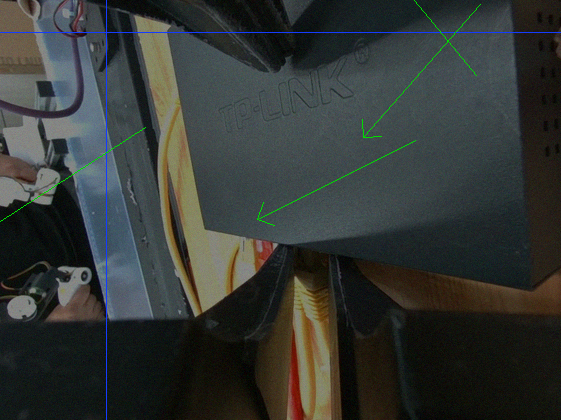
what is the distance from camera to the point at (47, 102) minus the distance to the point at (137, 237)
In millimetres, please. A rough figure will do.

334 millimetres

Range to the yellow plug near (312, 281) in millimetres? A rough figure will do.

141 millimetres

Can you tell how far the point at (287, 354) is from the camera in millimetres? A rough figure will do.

111 millimetres

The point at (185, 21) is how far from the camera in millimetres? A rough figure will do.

97 millimetres

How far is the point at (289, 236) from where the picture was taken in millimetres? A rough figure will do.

133 millimetres

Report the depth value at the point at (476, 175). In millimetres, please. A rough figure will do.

72 millimetres

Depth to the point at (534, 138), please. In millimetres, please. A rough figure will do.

66 millimetres

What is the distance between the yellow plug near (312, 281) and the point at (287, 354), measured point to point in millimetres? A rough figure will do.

36 millimetres

